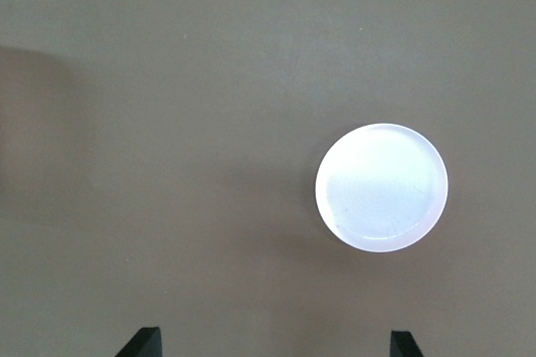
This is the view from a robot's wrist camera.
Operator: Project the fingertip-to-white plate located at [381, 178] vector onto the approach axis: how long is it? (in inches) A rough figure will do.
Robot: About 16 in
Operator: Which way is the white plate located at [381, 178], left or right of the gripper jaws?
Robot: Right
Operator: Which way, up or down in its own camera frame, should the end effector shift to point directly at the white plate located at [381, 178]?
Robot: Up
